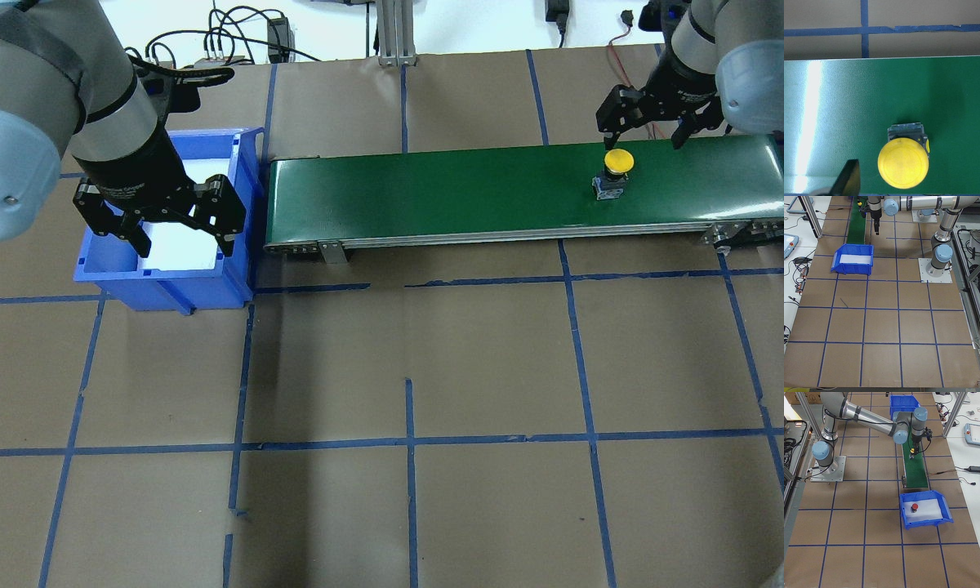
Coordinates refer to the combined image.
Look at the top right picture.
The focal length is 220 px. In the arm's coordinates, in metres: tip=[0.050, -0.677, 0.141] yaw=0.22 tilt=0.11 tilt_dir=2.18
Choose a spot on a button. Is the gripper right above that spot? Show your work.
Button: pixel (903, 162)
Going straight down, the gripper lands at: (923, 157)
Offset right in the picture ≈ -0.016 m
Offset up in the picture ≈ -0.004 m
Picture right, in the arm's axes = (cos(yaw), sin(yaw)) = (cos(0.22), sin(0.22)) = (0.976, 0.218)
Picture up, in the arm's axes = (-sin(yaw), cos(yaw)) = (-0.218, 0.976)
Move = offset right × picture right + offset up × picture up = -0.016 × (0.976, 0.218) + (-0.004) × (-0.218, 0.976) = (-0.015, -0.007) m
Target = tip + move = (0.050, -0.677) + (-0.015, -0.007) = (0.035, -0.684) m
Distance to move = √((-0.015)² + (-0.007)²) = 0.017 m
Lined up (within 0.02 m)? 0.017 < 0.02, so yes
